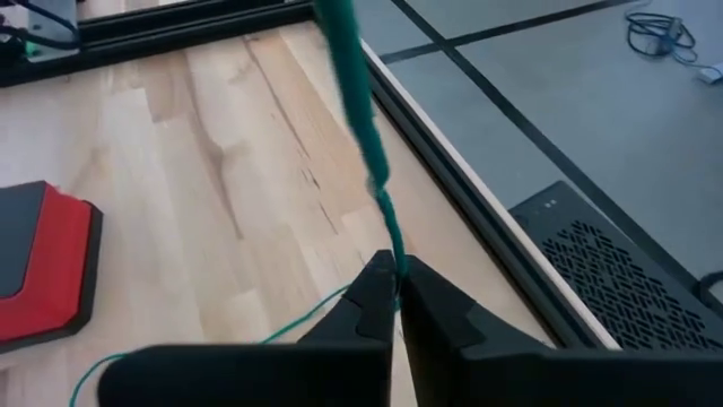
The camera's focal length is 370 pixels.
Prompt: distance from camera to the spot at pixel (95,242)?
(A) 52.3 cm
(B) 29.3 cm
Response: B

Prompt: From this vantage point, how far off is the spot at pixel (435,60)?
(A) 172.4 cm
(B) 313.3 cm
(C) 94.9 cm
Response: A

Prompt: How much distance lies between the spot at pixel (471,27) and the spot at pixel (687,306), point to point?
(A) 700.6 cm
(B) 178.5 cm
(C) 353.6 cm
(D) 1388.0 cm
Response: B

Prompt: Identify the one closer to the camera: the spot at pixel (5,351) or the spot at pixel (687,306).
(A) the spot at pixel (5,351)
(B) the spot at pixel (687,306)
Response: A

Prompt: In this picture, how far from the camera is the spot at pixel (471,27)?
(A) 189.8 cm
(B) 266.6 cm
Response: A

